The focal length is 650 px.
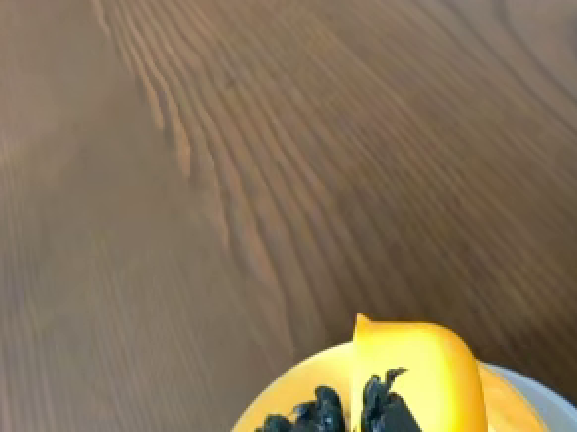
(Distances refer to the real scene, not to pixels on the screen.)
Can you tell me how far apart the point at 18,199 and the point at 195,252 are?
18.5 centimetres

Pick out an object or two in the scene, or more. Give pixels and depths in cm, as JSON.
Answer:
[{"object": "scoop", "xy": [431, 403], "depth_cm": 14.1}]

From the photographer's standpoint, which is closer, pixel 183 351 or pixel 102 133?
pixel 183 351

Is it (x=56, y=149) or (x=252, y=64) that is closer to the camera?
(x=252, y=64)

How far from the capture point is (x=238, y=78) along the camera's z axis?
47.7 cm

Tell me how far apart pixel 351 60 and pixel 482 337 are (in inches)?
8.80

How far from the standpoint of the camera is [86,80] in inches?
22.03

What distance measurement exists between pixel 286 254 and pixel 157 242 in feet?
0.310

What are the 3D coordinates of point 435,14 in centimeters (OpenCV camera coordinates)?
(10.0, -13.6, 43.1)

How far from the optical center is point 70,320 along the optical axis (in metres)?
0.408

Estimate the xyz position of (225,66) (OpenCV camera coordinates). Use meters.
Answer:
(-0.047, -0.113, 0.491)

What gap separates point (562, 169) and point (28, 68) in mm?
491

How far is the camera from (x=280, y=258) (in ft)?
1.205

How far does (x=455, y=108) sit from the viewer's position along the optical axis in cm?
37.7

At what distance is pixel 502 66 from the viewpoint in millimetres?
380

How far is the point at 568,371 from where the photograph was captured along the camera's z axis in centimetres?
26.8

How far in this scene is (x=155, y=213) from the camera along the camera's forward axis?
431 millimetres

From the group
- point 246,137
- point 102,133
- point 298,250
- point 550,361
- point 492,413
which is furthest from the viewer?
point 102,133
